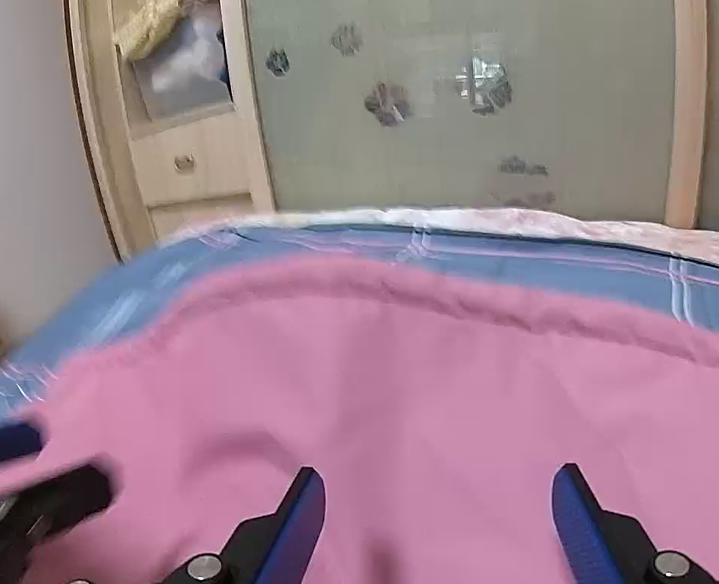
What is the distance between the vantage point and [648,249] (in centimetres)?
42.7

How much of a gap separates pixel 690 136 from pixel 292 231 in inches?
22.13

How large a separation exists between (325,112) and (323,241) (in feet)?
1.090

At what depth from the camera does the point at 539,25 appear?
0.539 metres

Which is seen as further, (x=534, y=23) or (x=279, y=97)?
(x=279, y=97)

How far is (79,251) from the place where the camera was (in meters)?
1.671

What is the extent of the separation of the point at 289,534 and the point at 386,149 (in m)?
0.710

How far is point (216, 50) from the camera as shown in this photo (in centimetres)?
82.4

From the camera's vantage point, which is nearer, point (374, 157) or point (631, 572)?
point (631, 572)

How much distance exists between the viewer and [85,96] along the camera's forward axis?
947 millimetres

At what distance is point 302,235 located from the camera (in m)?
0.549

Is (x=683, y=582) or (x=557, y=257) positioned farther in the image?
(x=557, y=257)

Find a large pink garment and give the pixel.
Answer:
[447, 409]

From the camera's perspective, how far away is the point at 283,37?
0.701m

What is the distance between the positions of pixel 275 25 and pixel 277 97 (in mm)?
133

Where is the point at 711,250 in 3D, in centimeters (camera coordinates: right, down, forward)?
(39.7, -6.4, 41.6)

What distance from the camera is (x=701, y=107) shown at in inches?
18.75

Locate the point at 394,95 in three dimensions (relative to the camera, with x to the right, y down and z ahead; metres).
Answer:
(0.045, -0.311, 0.682)
